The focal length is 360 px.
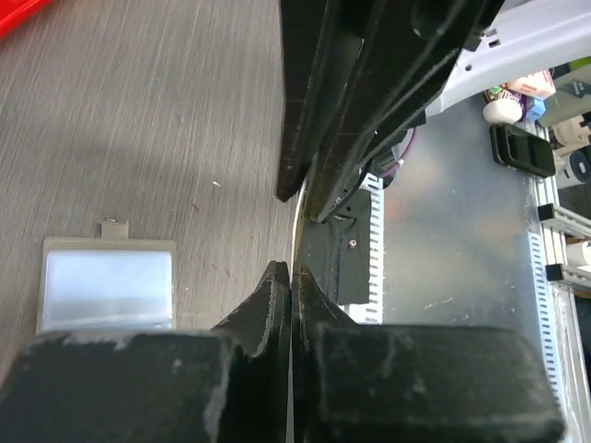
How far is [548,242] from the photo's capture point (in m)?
0.679

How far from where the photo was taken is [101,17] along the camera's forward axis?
0.359 meters

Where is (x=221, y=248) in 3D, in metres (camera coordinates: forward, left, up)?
(0.363, 0.075, -0.025)

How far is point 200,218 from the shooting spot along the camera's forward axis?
36.0 centimetres

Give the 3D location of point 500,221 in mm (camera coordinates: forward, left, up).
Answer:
(617, -351, 3)

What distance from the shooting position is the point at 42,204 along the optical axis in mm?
297

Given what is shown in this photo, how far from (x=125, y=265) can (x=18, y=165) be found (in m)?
0.117

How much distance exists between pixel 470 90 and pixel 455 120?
0.325m

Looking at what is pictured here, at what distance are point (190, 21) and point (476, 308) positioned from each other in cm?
54.0

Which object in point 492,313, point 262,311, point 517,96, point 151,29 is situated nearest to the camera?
point 262,311

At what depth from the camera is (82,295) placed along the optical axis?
0.291 metres

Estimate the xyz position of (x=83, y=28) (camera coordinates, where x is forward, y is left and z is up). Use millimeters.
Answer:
(348, 207, 190)

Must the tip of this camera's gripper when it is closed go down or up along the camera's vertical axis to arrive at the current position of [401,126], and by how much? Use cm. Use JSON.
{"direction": "up", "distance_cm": 5.9}

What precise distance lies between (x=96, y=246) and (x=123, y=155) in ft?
0.295

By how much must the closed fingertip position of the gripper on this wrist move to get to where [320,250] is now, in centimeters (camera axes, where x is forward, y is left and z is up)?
(27.0, -3.2, -1.3)

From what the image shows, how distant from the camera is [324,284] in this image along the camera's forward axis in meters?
0.410

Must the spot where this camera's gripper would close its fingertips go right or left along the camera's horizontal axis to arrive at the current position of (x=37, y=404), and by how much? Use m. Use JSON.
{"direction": "left", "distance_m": 0.018}

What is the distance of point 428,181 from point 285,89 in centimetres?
48.0

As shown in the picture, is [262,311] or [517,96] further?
[517,96]

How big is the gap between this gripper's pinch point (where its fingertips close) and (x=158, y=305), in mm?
212

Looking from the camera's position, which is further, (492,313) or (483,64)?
(492,313)

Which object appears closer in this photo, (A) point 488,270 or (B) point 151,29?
(B) point 151,29

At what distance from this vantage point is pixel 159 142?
0.358 meters

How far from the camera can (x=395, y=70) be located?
100mm

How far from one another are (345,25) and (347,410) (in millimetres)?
115

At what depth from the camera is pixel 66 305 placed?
0.931 feet

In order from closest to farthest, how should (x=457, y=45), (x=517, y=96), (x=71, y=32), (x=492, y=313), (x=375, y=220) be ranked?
1. (x=457, y=45)
2. (x=71, y=32)
3. (x=375, y=220)
4. (x=492, y=313)
5. (x=517, y=96)
